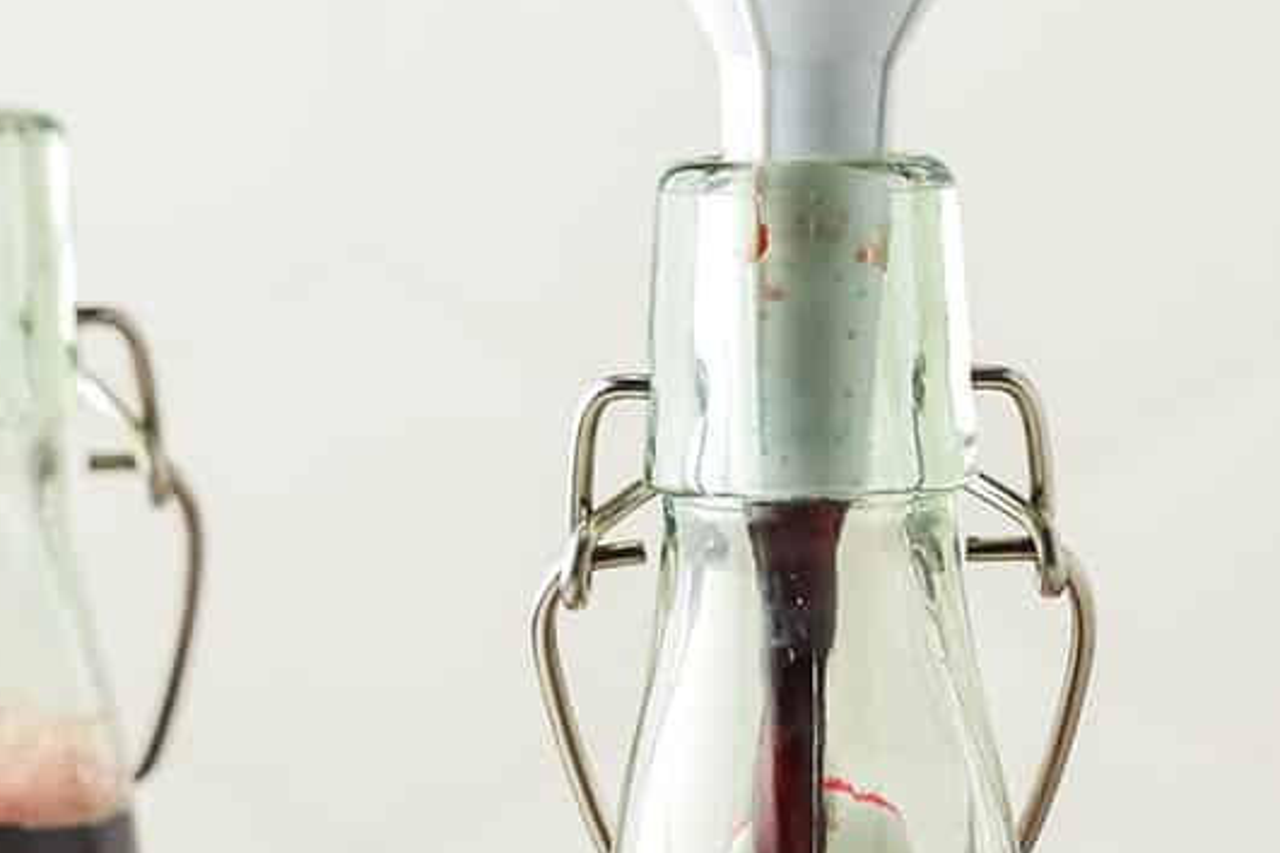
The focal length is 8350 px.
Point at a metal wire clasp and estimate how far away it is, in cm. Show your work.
Position in the image: (637, 497)
Opposite edges: (538, 593), (1088, 579)
Size in pixels = sqrt((1088 - 538)**2 + (593 - 579)**2) = 550 px
Actual size ~ 5.5 cm
Distance = focal length * actual size / size in pixels = 8350 * 5.5 / 550 = 83.5 cm
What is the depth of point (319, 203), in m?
1.270
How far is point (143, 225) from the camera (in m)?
1.277
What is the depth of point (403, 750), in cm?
127.8
